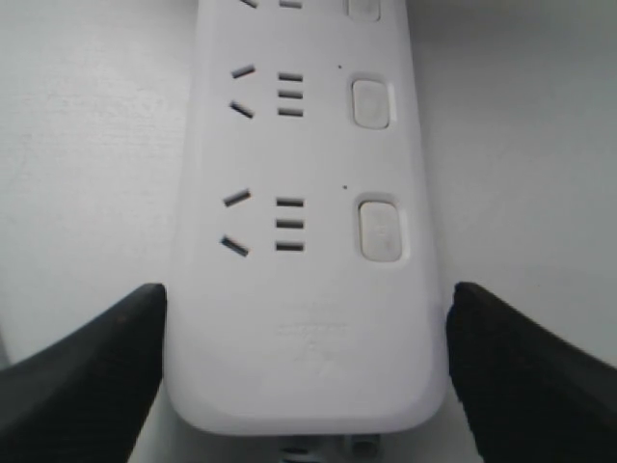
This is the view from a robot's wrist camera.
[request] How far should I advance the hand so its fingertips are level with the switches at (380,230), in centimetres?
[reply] 1.1 cm.
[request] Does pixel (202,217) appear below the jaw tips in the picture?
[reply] No.
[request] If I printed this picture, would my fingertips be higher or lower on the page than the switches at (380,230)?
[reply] Lower.
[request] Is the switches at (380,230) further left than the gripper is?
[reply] No.
